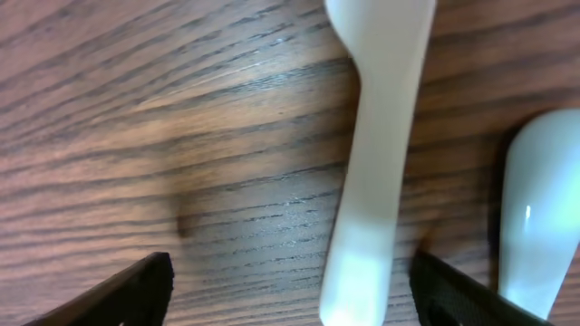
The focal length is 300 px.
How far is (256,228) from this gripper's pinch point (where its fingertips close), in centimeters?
1.6

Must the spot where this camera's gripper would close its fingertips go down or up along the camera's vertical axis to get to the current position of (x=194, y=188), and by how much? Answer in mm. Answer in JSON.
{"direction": "up", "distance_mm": 26}

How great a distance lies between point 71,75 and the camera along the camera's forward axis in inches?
3.26

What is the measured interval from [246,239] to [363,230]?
0.129 ft

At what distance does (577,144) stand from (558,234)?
0.084 ft

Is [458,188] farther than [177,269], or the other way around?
[177,269]

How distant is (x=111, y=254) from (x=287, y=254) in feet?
0.231

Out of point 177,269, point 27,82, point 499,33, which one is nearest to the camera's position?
point 499,33

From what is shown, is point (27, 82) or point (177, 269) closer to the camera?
point (27, 82)

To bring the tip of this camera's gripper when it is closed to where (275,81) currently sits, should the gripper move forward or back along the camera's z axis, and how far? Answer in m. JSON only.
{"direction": "back", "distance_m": 0.019}

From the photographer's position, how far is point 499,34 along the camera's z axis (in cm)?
6.5

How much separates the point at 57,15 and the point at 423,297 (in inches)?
5.00

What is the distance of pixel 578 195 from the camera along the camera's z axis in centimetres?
7.1

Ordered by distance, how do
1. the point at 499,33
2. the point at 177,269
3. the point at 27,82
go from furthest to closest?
the point at 177,269 → the point at 27,82 → the point at 499,33

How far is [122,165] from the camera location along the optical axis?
9.4 cm

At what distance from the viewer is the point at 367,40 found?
69mm

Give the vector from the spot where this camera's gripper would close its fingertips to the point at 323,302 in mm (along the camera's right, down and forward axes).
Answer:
(13, 16, 10)

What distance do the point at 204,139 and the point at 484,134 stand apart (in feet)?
0.249

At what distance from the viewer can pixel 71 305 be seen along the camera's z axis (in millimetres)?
60

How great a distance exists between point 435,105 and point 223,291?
0.325ft

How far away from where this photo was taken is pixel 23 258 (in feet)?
0.401

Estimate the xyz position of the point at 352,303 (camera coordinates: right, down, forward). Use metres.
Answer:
(0.022, 0.047, 0.097)

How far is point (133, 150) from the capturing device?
0.299ft

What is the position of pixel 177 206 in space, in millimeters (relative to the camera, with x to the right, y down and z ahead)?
(-37, 15, 99)

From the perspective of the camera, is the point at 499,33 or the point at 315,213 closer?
the point at 499,33

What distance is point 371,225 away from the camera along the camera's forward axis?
0.092 m

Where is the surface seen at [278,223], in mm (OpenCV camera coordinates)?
(-3, 20, 96)
